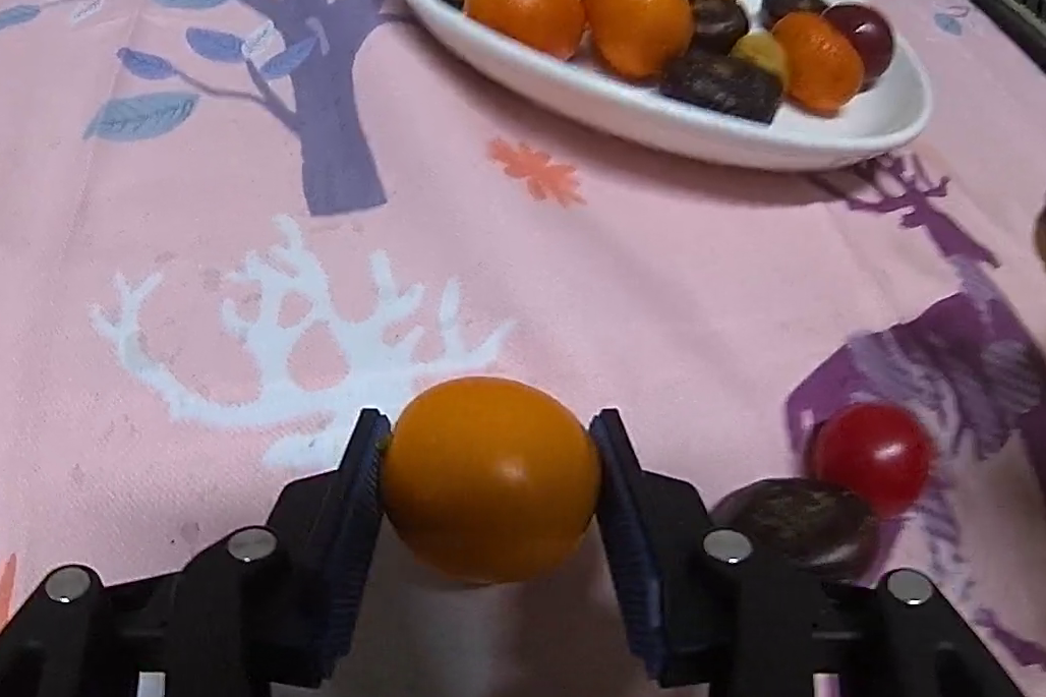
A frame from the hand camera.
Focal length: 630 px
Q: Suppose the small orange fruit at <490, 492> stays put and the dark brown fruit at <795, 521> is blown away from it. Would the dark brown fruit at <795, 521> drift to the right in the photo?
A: yes
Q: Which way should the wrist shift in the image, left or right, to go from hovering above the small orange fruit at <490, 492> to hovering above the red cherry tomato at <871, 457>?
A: right
